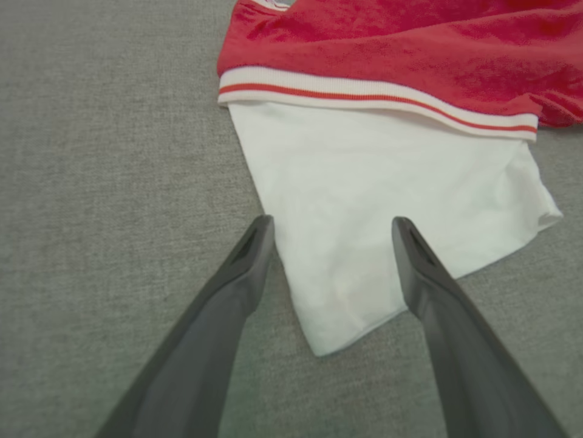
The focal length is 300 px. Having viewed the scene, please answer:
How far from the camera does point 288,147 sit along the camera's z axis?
0.131 meters

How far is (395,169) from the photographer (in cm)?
12.9

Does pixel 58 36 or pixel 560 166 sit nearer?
pixel 560 166

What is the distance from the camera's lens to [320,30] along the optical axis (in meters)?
0.161

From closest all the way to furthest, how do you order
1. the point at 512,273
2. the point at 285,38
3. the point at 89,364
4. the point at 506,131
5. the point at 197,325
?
the point at 197,325, the point at 89,364, the point at 512,273, the point at 506,131, the point at 285,38

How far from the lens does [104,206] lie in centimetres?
11.5

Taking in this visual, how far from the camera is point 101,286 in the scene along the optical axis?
0.103 metres

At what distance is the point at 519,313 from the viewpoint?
0.357 ft

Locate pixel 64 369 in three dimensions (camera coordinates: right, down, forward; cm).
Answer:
(-6.7, 4.4, 9.2)

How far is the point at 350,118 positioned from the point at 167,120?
0.084 metres

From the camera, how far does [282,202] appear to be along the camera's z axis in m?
0.119

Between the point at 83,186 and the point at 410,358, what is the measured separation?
136 millimetres

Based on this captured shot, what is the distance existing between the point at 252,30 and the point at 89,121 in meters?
0.093

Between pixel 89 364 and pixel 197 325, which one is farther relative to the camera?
pixel 89 364

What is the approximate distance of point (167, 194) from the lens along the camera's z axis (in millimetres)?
119

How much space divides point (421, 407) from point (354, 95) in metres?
0.134

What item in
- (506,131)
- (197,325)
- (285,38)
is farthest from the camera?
(285,38)

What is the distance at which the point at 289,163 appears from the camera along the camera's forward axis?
0.127 m

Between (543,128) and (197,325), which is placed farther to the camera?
(543,128)

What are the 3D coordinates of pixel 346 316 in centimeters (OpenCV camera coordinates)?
(1.9, 3.4, 10.3)

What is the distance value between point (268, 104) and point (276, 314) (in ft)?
0.312

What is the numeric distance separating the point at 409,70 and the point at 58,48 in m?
0.184

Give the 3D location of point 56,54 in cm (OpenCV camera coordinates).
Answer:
(-12.2, -8.5, 15.7)
